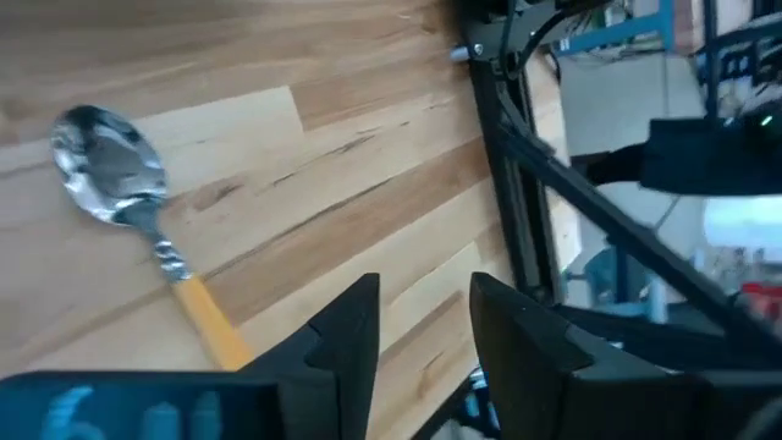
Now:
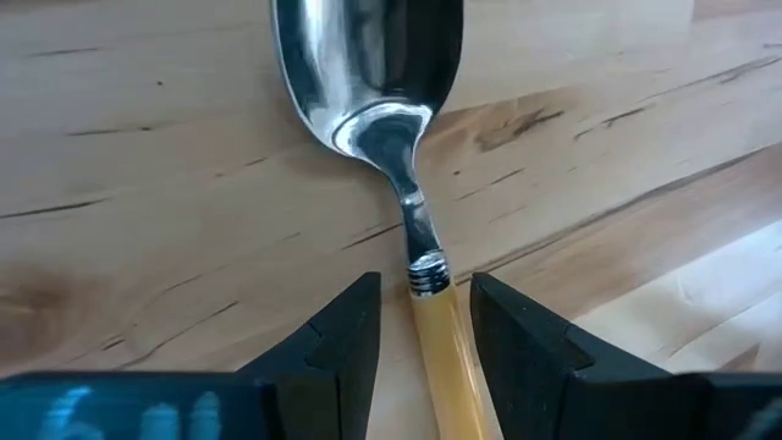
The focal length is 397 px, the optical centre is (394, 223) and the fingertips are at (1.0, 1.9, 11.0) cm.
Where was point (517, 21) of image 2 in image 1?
[200, 150]
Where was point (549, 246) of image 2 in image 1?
[262, 250]
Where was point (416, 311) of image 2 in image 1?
[179, 293]
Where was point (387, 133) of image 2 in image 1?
[137, 211]
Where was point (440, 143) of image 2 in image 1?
[171, 212]
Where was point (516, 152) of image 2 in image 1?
[221, 207]
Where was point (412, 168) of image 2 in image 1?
[156, 225]
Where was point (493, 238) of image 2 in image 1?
[224, 251]
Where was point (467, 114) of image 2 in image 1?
[184, 195]
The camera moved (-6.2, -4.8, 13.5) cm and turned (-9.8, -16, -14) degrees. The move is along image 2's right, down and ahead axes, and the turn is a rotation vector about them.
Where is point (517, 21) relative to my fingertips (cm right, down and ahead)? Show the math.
Same point in image 1: (200, 150)
Lens distortion: small
Without the rotation = (200, 150) rotated by (9.8, 16, 14) degrees = (346, 55)
Parallax in x = 346 − 517 = -171 px
Pixels from centre = 346 − 394 = -48 px
Depth = (focal length × move right − pixels from centre × move ahead) / parallax = (397 × (-6.2) − (-48) × 13.5) / (-171) = (-2461.4 − (-648)) / (-171) = -1813.4 / (-171) = 10.6 cm
Right of the camera = (x − centre x) × depth / focal length = (517 − 394) × 10.6 / 397 = 3.3 cm
Down from the camera = (y − centre y) × depth / focal length = (21 − 223) × 10.6 / 397 = -5.4 cm
Offset = (right, down, depth) − fingertips = (3.3, -5.4, 10.6) − (1.0, 1.9, 11.0) = (2.3, -7.3, -0.4) cm
Would the fingertips close on that exact spot? no
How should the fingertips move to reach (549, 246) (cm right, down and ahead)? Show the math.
Same point in image 1: (262, 250)
Lens distortion: small
Without the rotation = (262, 250) rotated by (9.8, 16, 14) degrees = (382, 164)
Parallax in x = 382 − 549 = -167 px
Pixels from centre = 382 − 394 = -12 px
Depth = (focal length × move right − pixels from centre × move ahead) / parallax = (397 × (-6.2) − (-12) × 13.5) / (-167) = (-2461.4 − (-162)) / (-167) = -2299.4 / (-167) = 13.8 cm
Right of the camera = (x − centre x) × depth / focal length = (549 − 394) × 13.8 / 397 = 5.4 cm
Down from the camera = (y − centre y) × depth / focal length = (246 − 223) × 13.8 / 397 = 0.8 cm
Offset = (right, down, depth) − fingertips = (5.4, 0.8, 13.8) − (1.0, 1.9, 11.0) = (4.4, -1.1, 2.8) cm
Would the fingertips close on that exact spot? no
